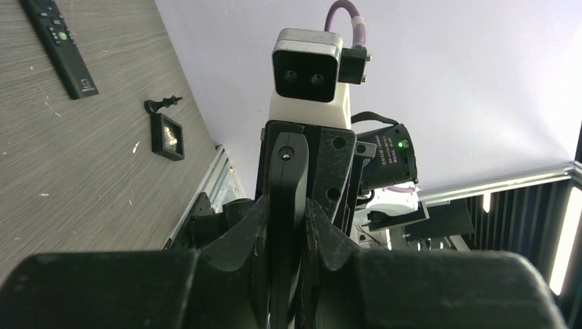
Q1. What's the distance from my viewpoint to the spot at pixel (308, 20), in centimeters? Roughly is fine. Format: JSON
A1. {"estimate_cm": 66}

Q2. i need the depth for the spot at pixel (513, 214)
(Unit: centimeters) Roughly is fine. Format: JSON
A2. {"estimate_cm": 339}

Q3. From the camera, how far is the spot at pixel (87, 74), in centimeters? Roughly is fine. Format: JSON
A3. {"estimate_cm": 37}

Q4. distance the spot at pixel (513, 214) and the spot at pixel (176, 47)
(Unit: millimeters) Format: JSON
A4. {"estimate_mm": 4005}

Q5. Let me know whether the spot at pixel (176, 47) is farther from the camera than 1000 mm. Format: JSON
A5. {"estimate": false}

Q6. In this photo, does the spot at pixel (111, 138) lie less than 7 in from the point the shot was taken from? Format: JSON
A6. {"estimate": false}

